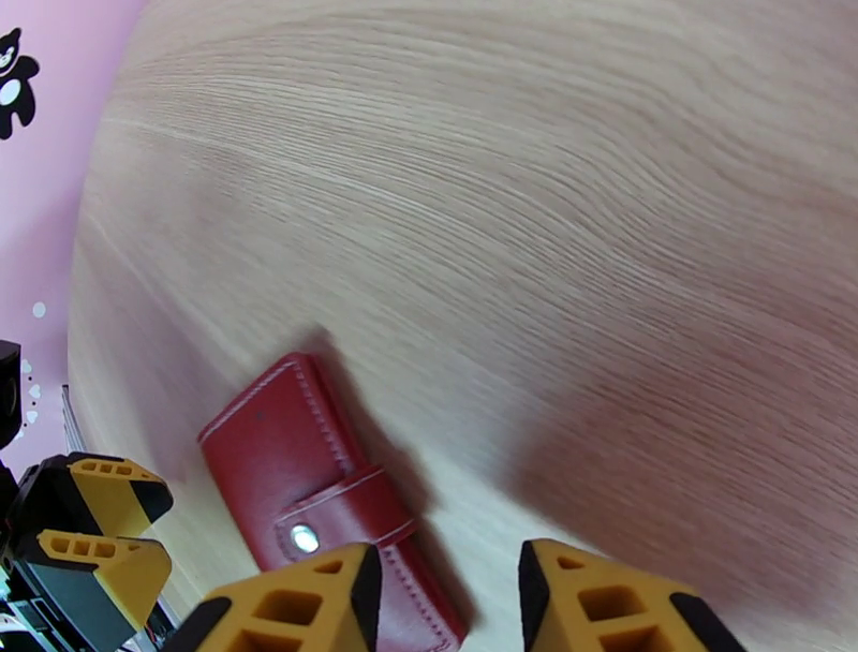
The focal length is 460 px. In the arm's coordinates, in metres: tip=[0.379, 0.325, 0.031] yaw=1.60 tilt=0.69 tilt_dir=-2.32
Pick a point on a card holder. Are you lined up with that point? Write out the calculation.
Card holder: at (299, 485)
Where the gripper would land, going straight down: (498, 525)
Offset right in the image ≈ -0.059 m
Offset up in the image ≈ 0.005 m
Image right, in the arm's axes = (cos(yaw), sin(yaw)) = (cos(1.60), sin(1.60)) = (-0.029, 1.000)
Image up, in the arm's axes = (-sin(yaw), cos(yaw)) = (-1.000, -0.029)
Move = offset right * image right + offset up * image up = -0.059 * (-0.029, 1.000) + 0.005 * (-1.000, -0.029) = (-0.003, -0.059) m
Target = tip + move = (0.379, 0.325) + (-0.003, -0.059) = (0.376, 0.266) m
Distance to move = sqrt((-0.003)^2 + (-0.059)^2) = 0.059 m
Lined up (within 0.02 m)? 0.059 >= 0.02, so no
